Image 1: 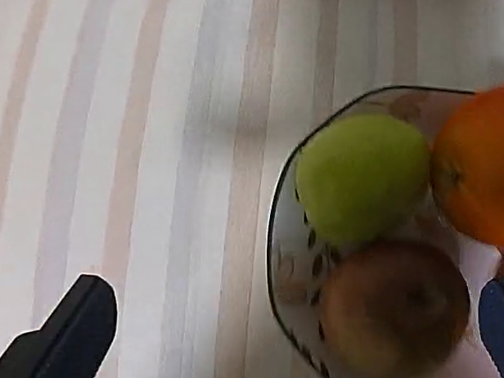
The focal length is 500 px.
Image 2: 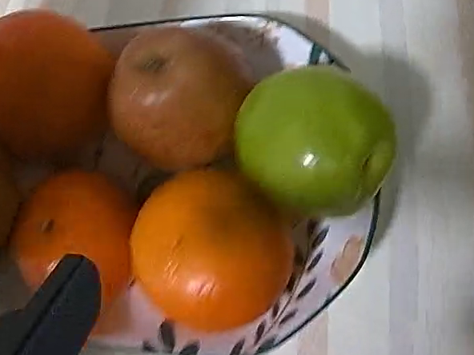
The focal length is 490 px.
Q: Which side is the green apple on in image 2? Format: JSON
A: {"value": "right"}
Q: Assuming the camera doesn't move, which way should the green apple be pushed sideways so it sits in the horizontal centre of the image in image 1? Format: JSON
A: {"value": "left"}
